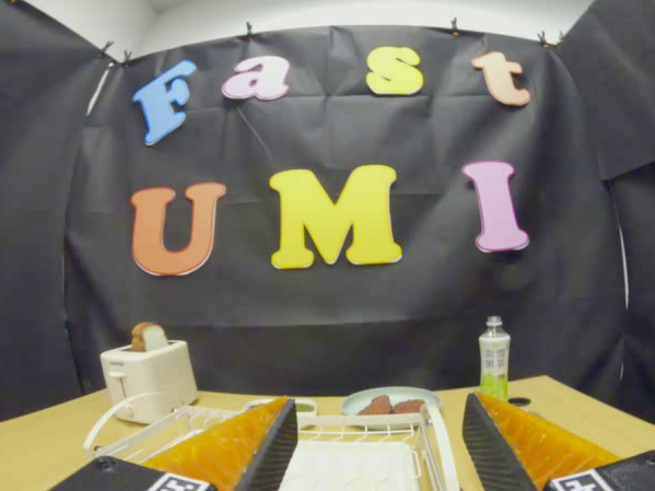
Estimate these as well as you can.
Is pixel (569, 59) or is the upright bottle near (494, 358) the farther one from the camera?
pixel (569, 59)
Could you tell me how far apart pixel (540, 48) and the white toaster near (149, 376) really are? No need to be exact.
174 centimeters
Need the farther of pixel (203, 328) and the white toaster near (149, 376) from the camera.
pixel (203, 328)
how far away is pixel (419, 467) from the camera in this shot
No need to be exact.
37 centimeters
depth of pixel (540, 48)
No need to be exact.
101 centimeters
